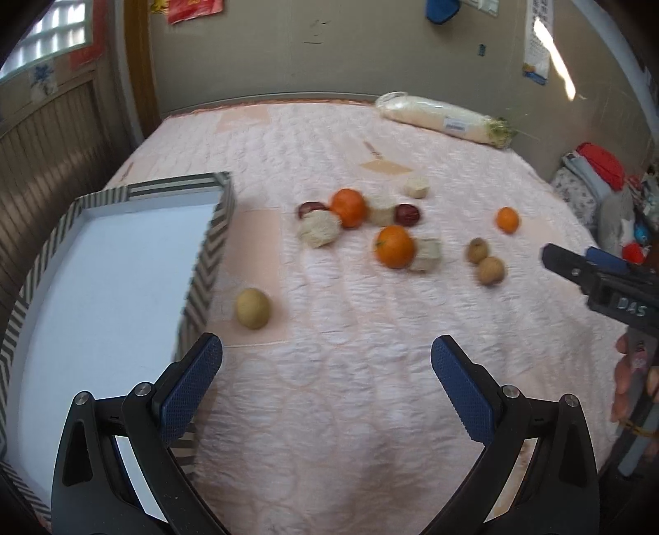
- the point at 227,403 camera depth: 5 inches
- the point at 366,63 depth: 22 inches
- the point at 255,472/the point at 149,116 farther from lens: The point at 149,116
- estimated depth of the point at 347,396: 5 inches
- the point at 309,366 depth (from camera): 6 inches
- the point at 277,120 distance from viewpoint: 16 inches
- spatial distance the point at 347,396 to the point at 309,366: 1 inch
